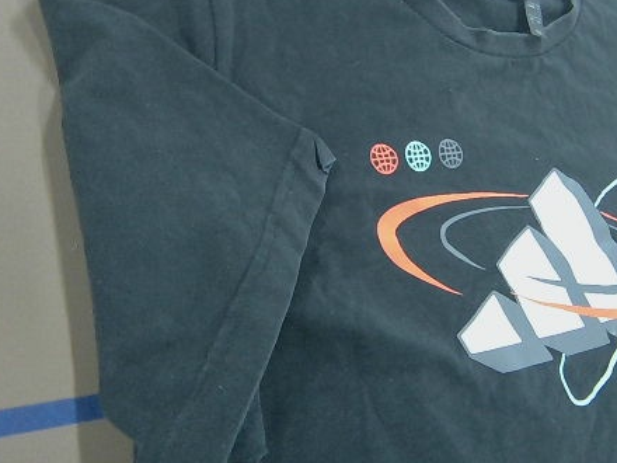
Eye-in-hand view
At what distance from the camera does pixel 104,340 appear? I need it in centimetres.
Maybe 27.3 cm.
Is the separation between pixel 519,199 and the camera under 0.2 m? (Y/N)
N
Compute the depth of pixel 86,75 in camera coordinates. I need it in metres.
Somewhere near 0.289 m.
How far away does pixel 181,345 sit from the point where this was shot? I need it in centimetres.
Looks like 27.7 cm.
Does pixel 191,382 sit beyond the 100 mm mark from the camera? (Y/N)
Y
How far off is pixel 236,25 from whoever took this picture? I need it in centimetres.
Somewhere near 33.3 cm.
